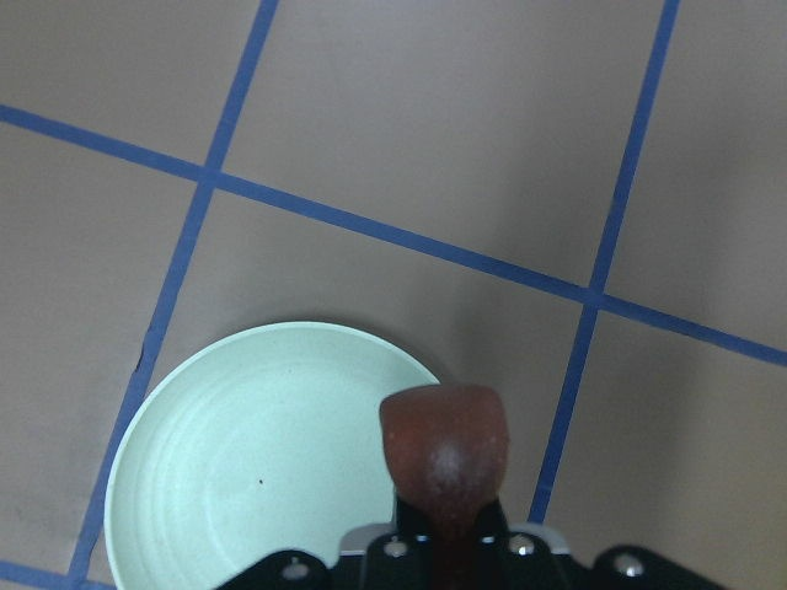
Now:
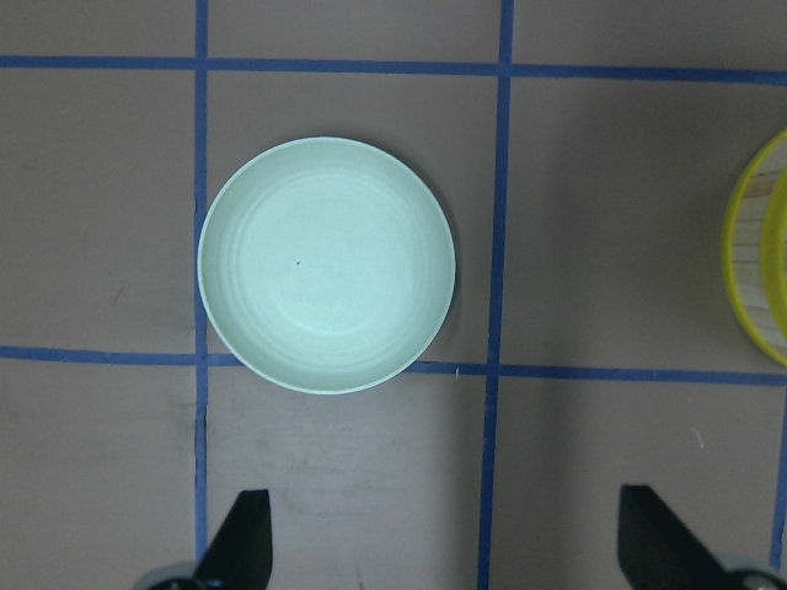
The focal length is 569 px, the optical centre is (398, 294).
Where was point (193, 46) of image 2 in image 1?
[206, 152]
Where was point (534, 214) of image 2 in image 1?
[590, 490]
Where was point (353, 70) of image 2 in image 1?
[407, 245]
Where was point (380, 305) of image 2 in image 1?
hidden
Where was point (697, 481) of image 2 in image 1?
out of view
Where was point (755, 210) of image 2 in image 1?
out of view
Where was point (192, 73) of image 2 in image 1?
[193, 185]
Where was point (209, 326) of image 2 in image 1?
[101, 541]
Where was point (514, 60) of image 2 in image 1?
[607, 291]
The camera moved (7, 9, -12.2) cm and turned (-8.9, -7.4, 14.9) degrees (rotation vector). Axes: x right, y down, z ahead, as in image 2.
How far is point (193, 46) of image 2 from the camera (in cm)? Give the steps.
Same point in image 1: (206, 152)
Lens distortion: small
With the camera's turn undone = (206, 152) rotated by (8.9, 7.4, -14.9) degrees = (236, 108)
Parallax in y = 108 - 46 = 62 px
Pixels from centre = 108 - 294 = -186 px
Depth = (focal length × move down - pixels from centre × move ahead) / parallax = (569 × 9 - (-186) × (-12.2)) / 62 = (5121 - 2269.2) / 62 = 2851.8 / 62 = 46.0 cm
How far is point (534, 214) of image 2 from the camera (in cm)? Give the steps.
Same point in image 1: (590, 490)
Lens distortion: small
With the camera's turn undone = (590, 490) rotated by (8.9, 7.4, -14.9) degrees = (702, 339)
Parallax in x = 702 - 534 = 168 px
Pixels from centre = 702 - 398 = 304 px
Depth = (focal length × move right - pixels from centre × move ahead) / parallax = (569 × 7 - 304 × (-12.2)) / 168 = (3983 - (-3708.8)) / 168 = 7691.8 / 168 = 45.8 cm
